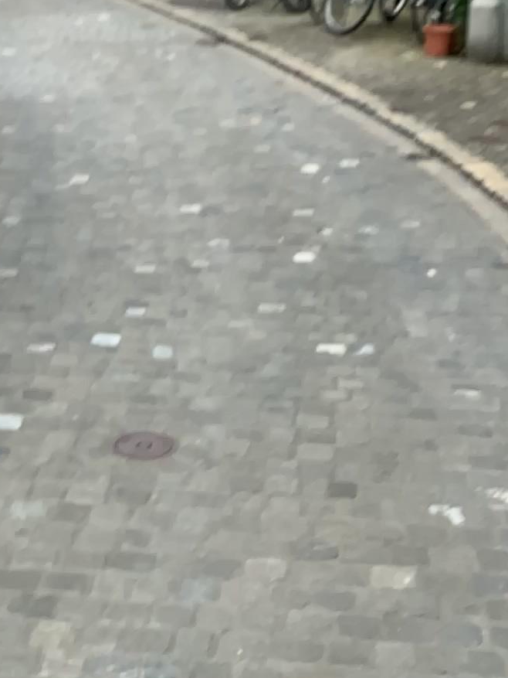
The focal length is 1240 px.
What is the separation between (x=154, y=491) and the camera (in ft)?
10.5

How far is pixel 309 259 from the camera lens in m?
4.79

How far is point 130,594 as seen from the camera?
9.03 ft

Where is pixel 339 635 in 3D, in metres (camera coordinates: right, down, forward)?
(0.17, 0.60, 2.63)

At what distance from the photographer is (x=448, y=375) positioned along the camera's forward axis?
3975 mm

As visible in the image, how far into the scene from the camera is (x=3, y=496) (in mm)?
3132

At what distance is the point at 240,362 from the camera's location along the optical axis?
401 cm

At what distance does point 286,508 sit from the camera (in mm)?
3139

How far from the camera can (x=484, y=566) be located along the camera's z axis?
2.91 meters

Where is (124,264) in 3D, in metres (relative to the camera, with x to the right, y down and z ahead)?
(-0.49, -0.28, 4.67)

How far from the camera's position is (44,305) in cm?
432
